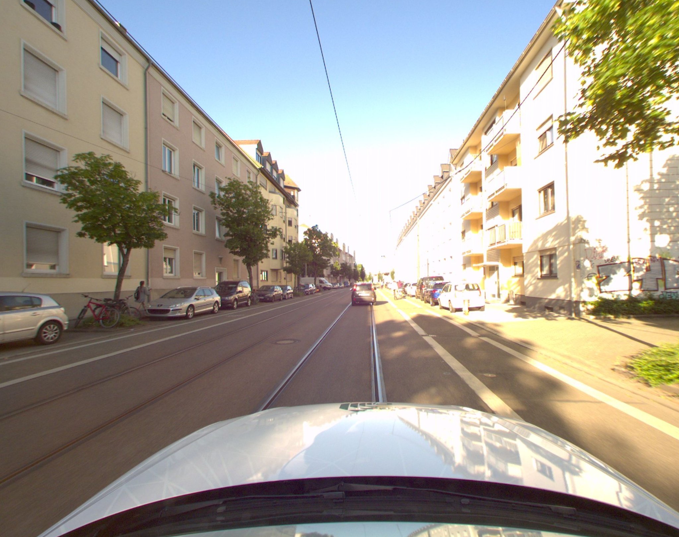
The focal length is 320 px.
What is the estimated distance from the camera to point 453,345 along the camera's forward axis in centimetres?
726

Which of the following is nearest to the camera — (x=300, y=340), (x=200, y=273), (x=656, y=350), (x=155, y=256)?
(x=656, y=350)

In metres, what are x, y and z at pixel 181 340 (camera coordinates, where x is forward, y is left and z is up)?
(9.14, 4.33, -1.97)

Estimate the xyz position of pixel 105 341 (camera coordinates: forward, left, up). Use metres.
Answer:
(9.75, 6.74, -2.10)

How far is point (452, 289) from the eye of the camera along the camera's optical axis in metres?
15.2

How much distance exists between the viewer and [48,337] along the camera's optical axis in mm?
9174

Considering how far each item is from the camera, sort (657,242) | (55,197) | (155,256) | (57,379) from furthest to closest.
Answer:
(155,256) → (55,197) → (657,242) → (57,379)

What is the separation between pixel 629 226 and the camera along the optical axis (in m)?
11.0

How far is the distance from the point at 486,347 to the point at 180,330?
972 centimetres

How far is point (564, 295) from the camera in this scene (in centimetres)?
1221

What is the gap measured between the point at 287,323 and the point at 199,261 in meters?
15.0

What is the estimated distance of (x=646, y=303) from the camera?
10.6m

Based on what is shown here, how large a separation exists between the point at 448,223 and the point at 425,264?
46.1ft

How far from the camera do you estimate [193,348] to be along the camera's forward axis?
802 cm

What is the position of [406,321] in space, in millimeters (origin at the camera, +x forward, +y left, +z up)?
(11634, -2488, -1947)

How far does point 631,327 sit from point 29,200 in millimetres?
19967

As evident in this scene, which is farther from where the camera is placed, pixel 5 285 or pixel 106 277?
pixel 106 277

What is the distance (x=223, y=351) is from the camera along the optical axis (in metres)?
7.49

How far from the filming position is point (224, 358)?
6.76 metres

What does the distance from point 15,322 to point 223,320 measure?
6640 millimetres

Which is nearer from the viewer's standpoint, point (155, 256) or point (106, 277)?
point (106, 277)

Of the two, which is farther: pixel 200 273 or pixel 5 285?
pixel 200 273

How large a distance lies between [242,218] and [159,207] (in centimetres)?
1127
